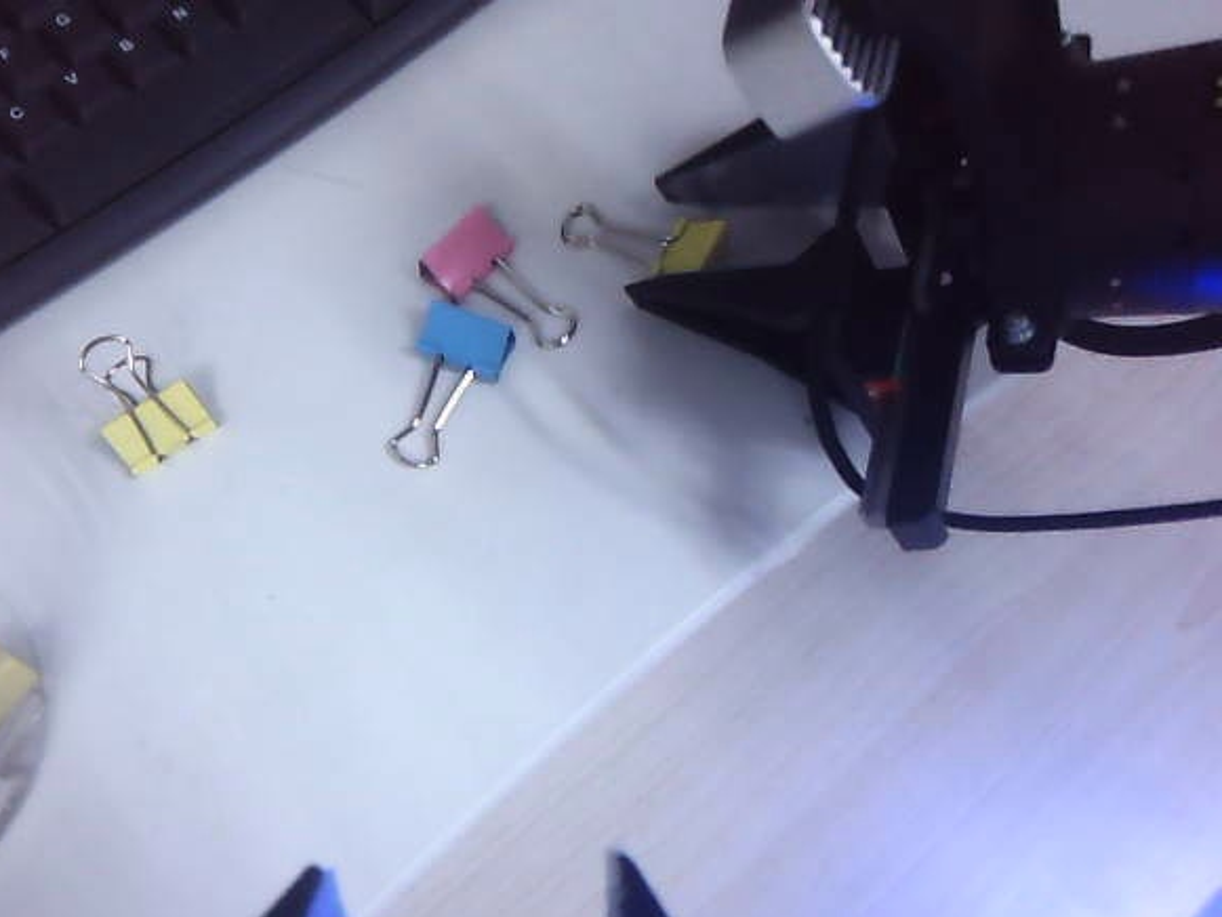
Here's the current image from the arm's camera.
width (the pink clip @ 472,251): 1.7 cm
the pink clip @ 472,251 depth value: 28.6 cm
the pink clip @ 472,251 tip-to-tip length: 2.8 cm
